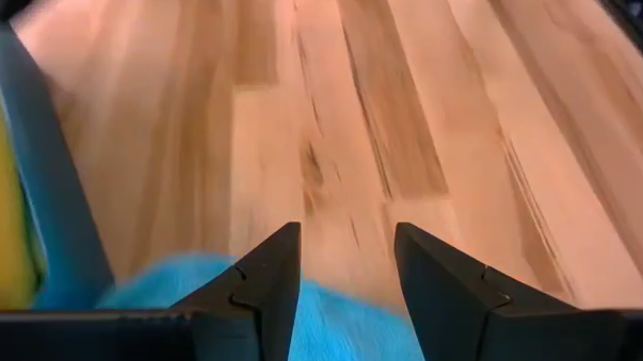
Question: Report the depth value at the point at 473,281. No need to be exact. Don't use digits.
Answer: sixty-eight millimetres

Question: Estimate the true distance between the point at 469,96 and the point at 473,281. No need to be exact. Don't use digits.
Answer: two hundred five millimetres

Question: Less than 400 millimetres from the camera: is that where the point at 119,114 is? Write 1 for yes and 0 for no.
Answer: 1

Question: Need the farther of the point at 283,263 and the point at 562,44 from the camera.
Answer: the point at 562,44

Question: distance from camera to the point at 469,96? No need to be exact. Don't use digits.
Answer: two hundred forty-two millimetres

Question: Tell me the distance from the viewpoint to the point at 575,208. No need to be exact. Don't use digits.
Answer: one hundred ninety-nine millimetres

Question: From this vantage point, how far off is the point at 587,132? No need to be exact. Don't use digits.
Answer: two hundred twenty-five millimetres

